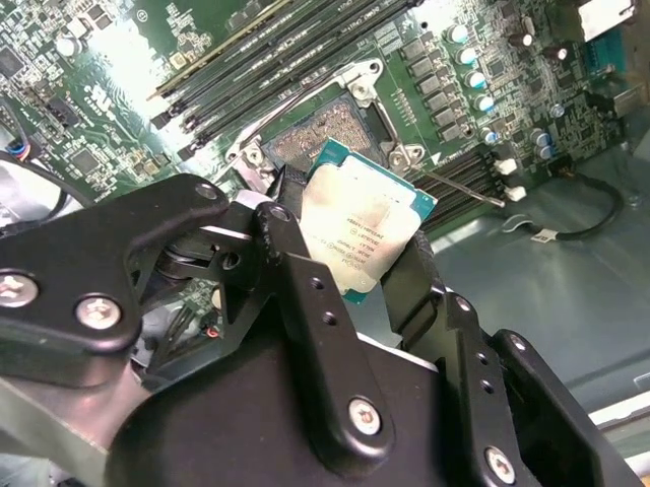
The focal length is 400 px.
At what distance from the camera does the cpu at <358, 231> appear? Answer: 14.6 centimetres
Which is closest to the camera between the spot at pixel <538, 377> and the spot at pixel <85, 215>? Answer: The spot at pixel <85, 215>
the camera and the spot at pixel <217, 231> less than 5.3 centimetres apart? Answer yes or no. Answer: No
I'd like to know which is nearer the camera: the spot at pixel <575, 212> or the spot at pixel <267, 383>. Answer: The spot at pixel <267, 383>
